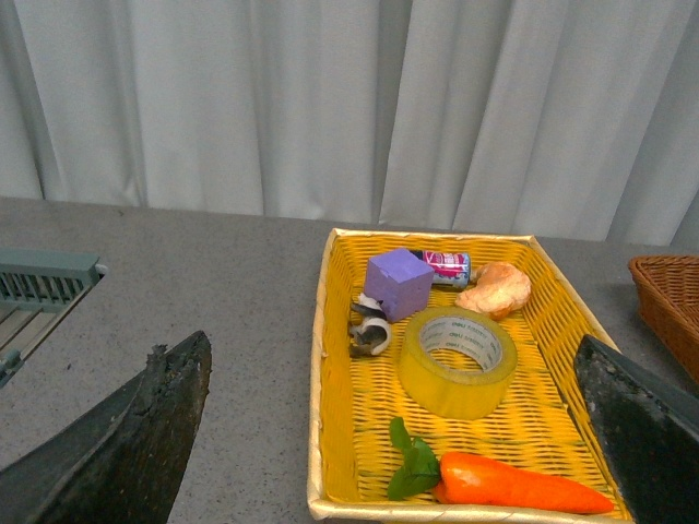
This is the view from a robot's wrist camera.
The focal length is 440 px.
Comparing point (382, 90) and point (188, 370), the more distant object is point (382, 90).
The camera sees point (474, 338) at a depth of 47 cm.
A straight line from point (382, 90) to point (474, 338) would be 39 cm long.
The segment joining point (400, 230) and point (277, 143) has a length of 25 cm.
